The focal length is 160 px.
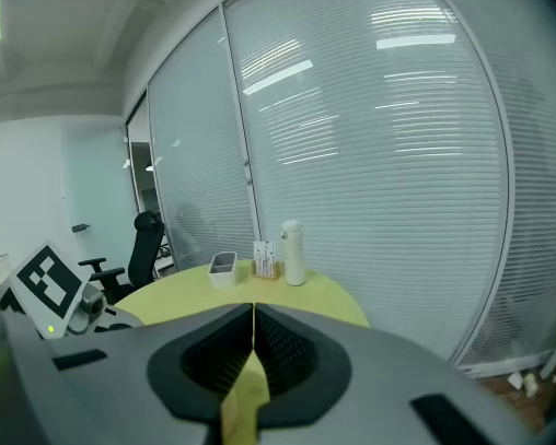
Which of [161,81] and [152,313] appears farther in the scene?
[161,81]

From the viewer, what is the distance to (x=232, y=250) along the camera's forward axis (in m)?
0.908

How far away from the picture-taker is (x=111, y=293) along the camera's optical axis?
720 mm

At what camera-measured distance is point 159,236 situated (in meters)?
0.877

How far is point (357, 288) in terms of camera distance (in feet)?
2.120

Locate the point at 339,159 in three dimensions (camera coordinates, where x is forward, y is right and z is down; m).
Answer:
(0.573, 0.227, -0.229)

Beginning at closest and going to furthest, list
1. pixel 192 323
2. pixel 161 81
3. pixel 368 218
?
pixel 192 323, pixel 368 218, pixel 161 81

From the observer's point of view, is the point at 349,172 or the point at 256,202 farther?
the point at 256,202

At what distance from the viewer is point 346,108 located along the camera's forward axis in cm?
51.0

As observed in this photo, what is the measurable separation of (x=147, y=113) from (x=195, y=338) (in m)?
1.658

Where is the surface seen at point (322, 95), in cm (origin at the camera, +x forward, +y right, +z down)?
(52.9, 17.6, -47.0)

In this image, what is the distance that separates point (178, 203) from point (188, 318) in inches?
45.77

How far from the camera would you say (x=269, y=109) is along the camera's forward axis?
2.073 feet

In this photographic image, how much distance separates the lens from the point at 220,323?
0.077 m

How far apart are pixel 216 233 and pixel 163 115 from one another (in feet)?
3.156

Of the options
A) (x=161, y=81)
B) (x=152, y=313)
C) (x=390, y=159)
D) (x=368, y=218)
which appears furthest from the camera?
(x=161, y=81)

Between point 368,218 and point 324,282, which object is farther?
point 368,218

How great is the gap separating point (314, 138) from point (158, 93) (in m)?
1.283

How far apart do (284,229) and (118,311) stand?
411mm

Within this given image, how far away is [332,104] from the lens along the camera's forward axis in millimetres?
525

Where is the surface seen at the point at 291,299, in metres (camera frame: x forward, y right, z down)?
(0.444, 0.042, 0.215)

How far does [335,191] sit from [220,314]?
1.979 feet

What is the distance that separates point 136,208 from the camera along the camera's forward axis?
137.6 cm
